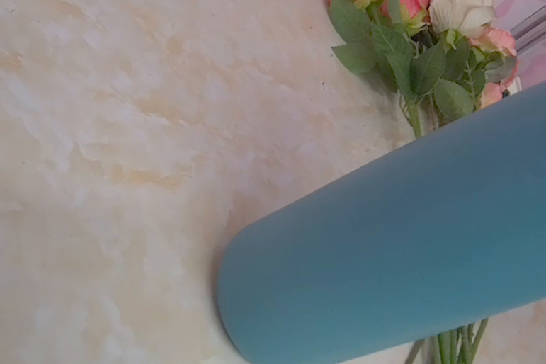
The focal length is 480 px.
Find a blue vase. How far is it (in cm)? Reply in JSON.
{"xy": [520, 203], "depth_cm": 17.3}
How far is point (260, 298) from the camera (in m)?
0.270
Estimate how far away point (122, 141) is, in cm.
30.3
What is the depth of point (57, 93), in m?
0.285
